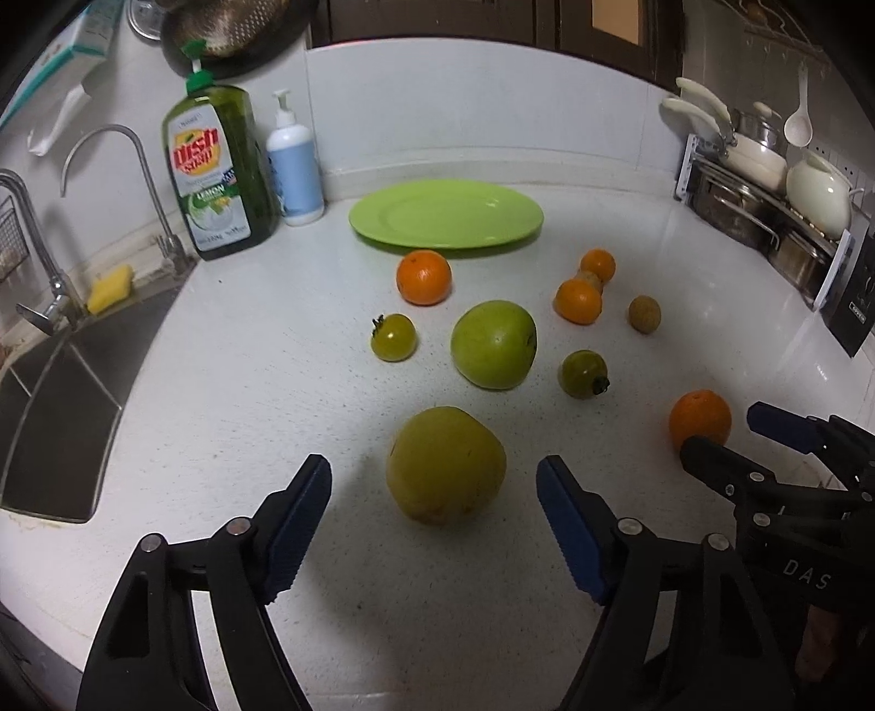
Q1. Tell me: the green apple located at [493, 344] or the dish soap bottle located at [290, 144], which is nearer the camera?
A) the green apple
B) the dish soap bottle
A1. A

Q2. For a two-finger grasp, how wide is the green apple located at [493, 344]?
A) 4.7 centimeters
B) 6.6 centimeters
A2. A

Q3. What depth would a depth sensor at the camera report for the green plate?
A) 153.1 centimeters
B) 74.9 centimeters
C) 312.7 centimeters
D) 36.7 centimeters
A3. D

